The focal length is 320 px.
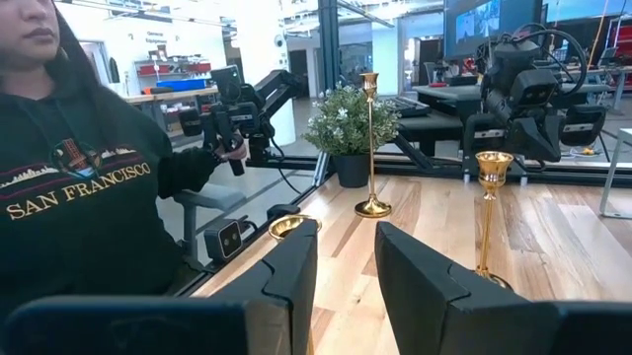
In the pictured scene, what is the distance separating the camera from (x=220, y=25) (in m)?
3.989

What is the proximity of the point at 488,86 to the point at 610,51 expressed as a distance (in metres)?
5.543

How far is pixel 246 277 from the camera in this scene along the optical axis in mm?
66

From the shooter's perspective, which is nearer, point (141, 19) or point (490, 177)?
point (490, 177)

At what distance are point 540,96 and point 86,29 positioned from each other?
13.645 feet

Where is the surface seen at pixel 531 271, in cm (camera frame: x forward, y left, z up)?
(38.5, -26.1, -11.2)

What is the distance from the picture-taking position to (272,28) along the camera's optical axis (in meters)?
3.607

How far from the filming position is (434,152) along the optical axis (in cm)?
104.8

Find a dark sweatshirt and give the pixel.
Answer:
(80, 217)

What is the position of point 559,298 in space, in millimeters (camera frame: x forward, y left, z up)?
(339, -259, -127)

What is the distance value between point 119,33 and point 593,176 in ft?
13.836

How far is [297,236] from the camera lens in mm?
91

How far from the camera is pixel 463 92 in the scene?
3.526ft

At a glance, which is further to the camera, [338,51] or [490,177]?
[338,51]

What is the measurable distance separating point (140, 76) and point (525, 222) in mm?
4043

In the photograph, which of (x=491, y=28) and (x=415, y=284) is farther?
(x=491, y=28)

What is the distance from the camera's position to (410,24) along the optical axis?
3678 millimetres

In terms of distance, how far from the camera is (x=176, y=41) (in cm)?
378.2
